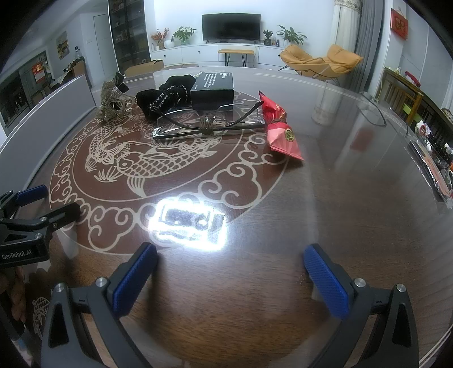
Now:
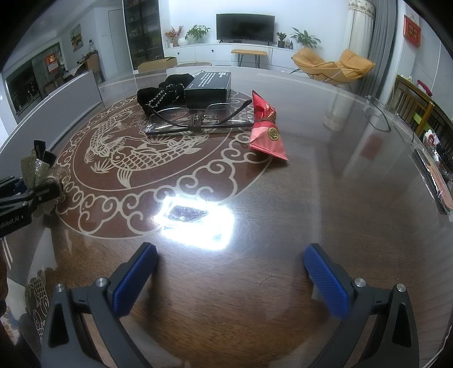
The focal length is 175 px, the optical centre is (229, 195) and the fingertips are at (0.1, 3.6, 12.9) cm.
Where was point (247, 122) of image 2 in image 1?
[258, 124]
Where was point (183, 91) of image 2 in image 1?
[185, 93]
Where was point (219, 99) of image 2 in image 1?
[225, 100]
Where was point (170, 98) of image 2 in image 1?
[171, 100]
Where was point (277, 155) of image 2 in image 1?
[294, 156]
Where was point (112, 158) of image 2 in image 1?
[118, 165]
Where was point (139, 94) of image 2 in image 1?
[139, 97]
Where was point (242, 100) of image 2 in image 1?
[246, 100]
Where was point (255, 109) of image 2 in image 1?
[264, 110]
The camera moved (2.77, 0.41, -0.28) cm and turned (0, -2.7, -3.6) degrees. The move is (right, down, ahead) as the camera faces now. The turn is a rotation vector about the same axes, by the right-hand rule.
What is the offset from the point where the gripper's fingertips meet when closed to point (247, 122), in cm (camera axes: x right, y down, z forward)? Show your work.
Same point in image 1: (258, 124)
Lens distortion: small
With the camera's turn undone = (258, 124) rotated by (0, 2.7, 3.6) degrees = (271, 126)
Shift in x = 271 − 247 = 24 px
Pixels from centre = 271 − 229 = 42 px
Depth = (focal length × move right − pixels from centre × move ahead) ÷ shift = (175 × 2.77 − 42 × (-0.28)) ÷ 24 = (484.75 − (-11.76)) ÷ 24 = 496.51 ÷ 24 = 20.7 cm
Right of the camera ≈ 2.4 cm
Down from the camera ≈ -9.1 cm
Offset = (right, down, depth) − fingertips = (2.4, -9.1, 20.7) − (0.1, 3.6, 12.9) = (2.3, -12.7, 7.8) cm
Is that point where the fingertips would close? no
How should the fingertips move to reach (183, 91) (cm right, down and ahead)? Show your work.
Same point in image 1: (185, 93)
Lens distortion: too large to triangulate
Depth by eye ≈ 22.8 cm
Right of the camera ≈ -7.0 cm
Down from the camera ≈ -16.0 cm
Offset = (right, down, depth) − fingertips = (-7.0, -16.0, 22.8) − (0.1, 3.6, 12.9) = (-7.1, -19.6, 9.9) cm
Is that point where the fingertips would close? no
